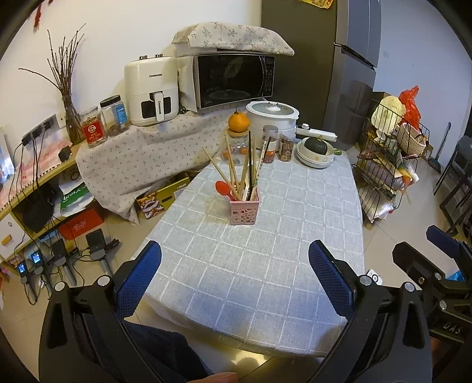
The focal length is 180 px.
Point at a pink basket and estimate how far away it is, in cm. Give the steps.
Position in the image: (243, 210)
Edge pixels: (230, 207), (258, 205)
Size in the image = sqrt((258 - 230)^2 + (207 - 205)^2) = 28 px
Physical size ≈ 7.1 cm
Depth = focal length * physical size / size in the image = 180 * 7.1 / 28 = 45.6 cm
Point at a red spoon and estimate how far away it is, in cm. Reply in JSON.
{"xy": [221, 186], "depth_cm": 38.8}
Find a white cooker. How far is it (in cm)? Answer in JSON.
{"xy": [262, 113], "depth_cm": 67.8}
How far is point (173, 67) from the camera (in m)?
0.601
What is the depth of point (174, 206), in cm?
55.7
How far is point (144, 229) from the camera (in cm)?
78.5
